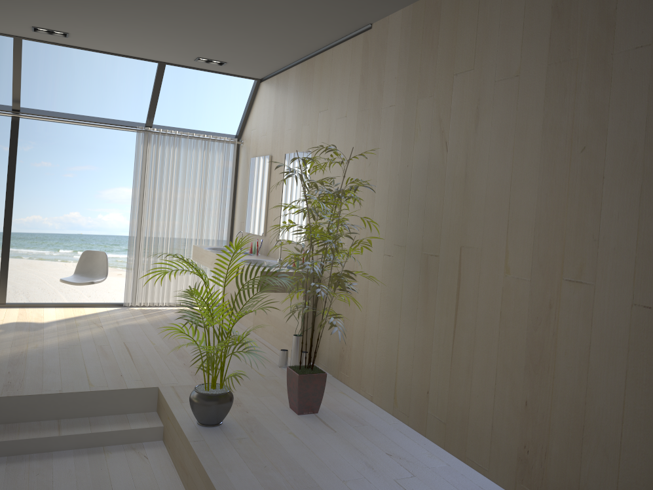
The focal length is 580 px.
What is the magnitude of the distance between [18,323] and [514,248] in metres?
4.79

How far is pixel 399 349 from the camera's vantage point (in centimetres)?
383

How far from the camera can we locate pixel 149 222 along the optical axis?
6767 millimetres

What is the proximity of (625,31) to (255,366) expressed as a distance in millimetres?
3548

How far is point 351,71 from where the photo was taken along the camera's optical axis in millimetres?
4605

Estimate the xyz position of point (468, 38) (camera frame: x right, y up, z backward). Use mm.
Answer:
(827, 1197, -3309)

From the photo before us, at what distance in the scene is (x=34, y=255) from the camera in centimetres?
1560

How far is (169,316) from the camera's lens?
21.2ft

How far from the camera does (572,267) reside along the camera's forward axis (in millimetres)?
2612

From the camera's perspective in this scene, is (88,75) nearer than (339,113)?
No

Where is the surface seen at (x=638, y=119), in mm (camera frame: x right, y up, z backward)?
(1270, 511, -2335)

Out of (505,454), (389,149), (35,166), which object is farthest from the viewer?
(35,166)

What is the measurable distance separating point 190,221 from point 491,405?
15.6ft

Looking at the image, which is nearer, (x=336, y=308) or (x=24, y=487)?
(x=24, y=487)

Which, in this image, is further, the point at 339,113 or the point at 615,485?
the point at 339,113

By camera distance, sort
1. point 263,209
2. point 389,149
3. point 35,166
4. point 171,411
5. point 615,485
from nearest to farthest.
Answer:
1. point 615,485
2. point 171,411
3. point 389,149
4. point 263,209
5. point 35,166

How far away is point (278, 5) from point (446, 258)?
219 centimetres

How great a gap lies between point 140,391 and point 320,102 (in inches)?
110

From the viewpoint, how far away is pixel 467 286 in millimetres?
3253

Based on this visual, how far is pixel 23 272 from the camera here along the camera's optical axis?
50.9ft

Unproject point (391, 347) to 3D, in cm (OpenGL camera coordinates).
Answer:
(43, -68, -393)

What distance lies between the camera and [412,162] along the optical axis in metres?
3.78

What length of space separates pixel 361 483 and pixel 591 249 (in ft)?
5.08
